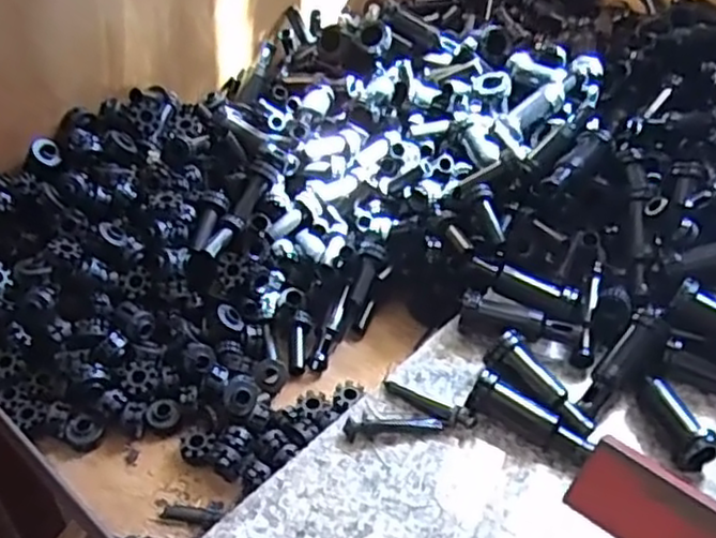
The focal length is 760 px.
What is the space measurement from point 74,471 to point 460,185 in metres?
0.278

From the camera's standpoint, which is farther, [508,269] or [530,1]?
[530,1]

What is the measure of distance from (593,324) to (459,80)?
0.203 m

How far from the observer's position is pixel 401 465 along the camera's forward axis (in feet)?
1.242

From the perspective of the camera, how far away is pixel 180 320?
438 mm

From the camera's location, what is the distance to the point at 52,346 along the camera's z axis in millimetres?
411

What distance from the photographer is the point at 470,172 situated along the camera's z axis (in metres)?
0.485

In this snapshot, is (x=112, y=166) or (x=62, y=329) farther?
(x=112, y=166)

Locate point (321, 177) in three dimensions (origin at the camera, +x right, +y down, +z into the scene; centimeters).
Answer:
(-2.4, -5.9, 49.5)

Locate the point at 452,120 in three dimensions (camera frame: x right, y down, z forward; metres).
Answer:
(0.063, -0.100, 0.521)

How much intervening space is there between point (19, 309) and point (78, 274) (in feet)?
0.123

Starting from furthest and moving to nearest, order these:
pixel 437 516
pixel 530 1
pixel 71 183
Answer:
pixel 530 1 > pixel 71 183 > pixel 437 516

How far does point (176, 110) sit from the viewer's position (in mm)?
508

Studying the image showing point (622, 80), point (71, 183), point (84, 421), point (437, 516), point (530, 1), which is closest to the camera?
point (437, 516)

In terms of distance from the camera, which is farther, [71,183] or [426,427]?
[71,183]

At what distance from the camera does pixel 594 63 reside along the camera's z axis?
0.536 meters

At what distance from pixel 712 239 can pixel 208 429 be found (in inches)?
12.05

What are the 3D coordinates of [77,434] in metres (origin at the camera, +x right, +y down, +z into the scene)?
(-0.151, 0.089, 0.396)

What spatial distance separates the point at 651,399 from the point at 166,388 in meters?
0.263

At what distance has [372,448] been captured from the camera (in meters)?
0.385

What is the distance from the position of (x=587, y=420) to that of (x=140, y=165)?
0.302m

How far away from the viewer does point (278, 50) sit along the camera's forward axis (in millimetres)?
583

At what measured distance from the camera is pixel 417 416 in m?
0.400
